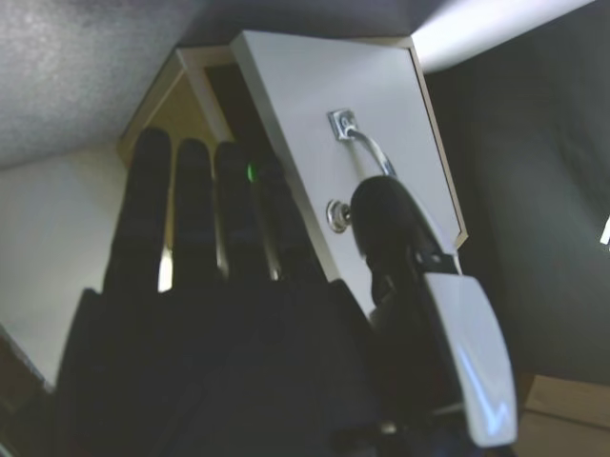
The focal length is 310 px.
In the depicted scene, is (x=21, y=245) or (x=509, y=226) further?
(x=509, y=226)

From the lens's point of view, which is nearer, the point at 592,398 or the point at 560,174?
the point at 560,174

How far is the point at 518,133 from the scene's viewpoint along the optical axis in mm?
726

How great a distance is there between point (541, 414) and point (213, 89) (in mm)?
2337

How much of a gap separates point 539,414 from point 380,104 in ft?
7.29

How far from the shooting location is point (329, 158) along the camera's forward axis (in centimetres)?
20.8

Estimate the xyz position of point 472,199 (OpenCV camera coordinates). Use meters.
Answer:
(0.472, -0.133, 0.858)

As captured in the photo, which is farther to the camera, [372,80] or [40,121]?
[372,80]

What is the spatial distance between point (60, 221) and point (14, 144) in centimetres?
9.1

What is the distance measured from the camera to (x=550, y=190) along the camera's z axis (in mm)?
735

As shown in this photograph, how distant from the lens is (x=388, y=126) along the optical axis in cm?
28.8

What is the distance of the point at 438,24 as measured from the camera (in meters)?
0.35

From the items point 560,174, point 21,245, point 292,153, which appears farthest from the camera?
point 560,174

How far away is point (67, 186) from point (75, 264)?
0.256 ft

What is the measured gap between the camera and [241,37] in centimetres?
16.6

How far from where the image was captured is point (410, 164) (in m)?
0.32

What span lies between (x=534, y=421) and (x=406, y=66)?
220.2cm

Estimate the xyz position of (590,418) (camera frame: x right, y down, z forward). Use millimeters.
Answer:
(1529, 931, 1526)

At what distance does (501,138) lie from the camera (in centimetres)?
75.1

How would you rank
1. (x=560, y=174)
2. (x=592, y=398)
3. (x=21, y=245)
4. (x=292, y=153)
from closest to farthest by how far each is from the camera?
(x=292, y=153) < (x=21, y=245) < (x=560, y=174) < (x=592, y=398)

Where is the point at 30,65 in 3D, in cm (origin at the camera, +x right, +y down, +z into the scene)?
(-13.3, -8.8, 13.7)

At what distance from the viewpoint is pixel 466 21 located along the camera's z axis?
1.243 feet
